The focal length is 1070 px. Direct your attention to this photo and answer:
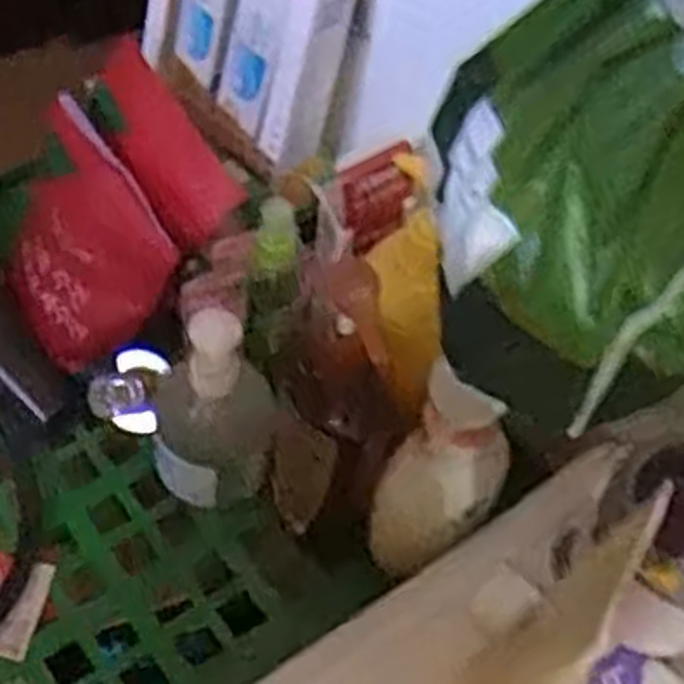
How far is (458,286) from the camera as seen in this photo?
490 millimetres

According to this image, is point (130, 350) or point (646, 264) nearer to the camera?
point (646, 264)

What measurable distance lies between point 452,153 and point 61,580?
419 millimetres

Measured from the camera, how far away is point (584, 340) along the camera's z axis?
0.463 meters

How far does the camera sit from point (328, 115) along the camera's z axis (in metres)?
0.743

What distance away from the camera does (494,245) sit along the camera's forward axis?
1.532 ft

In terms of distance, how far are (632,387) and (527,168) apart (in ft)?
0.382

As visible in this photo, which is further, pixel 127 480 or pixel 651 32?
pixel 127 480

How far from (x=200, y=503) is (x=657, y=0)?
47.4 cm

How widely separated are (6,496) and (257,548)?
0.188 metres

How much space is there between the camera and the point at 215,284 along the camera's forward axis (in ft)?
2.374

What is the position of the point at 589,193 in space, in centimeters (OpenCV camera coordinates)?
(9.5, -5.9, 43.5)

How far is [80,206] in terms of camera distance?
2.371 ft

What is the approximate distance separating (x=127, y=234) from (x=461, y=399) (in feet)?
0.887

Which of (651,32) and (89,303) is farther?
(89,303)

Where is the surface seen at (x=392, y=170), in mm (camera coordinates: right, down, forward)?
(28, -103, 649)

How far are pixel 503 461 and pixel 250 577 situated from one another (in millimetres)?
189

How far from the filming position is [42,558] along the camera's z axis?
0.718 m

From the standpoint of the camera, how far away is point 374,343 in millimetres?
552

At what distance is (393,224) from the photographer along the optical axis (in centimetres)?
67.2

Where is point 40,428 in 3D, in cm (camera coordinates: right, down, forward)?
(-22.1, 6.4, 76.7)
